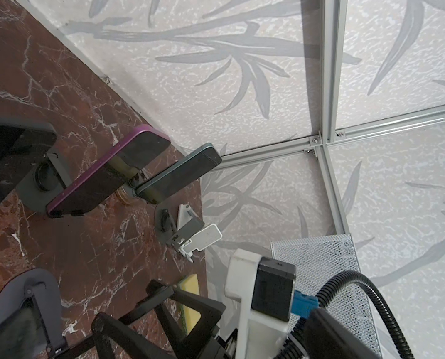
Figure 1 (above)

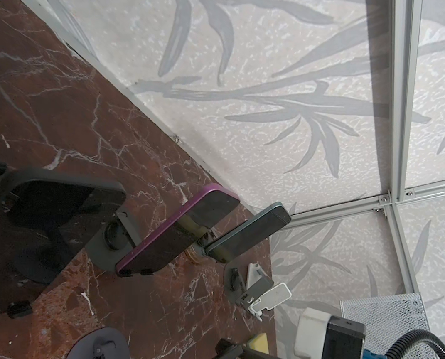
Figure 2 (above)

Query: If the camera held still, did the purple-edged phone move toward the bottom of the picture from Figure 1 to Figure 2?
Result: yes
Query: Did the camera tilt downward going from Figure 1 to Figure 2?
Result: no
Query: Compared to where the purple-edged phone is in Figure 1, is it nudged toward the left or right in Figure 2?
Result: right
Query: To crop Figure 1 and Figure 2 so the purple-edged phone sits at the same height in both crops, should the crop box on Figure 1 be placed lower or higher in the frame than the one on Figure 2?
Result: higher
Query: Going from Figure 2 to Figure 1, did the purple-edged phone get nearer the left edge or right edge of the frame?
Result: left edge
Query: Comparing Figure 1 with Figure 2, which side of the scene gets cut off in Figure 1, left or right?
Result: left
